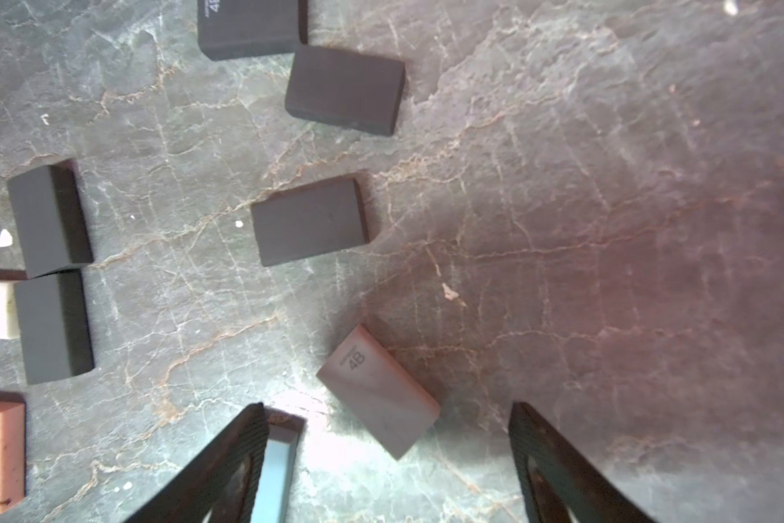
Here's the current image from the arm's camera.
Query: Robot, how far are your fingertips from the pale eraser near (362, 375)?
Result: The gap from the gripper tips to the pale eraser near (362, 375) is around 0.9 in.
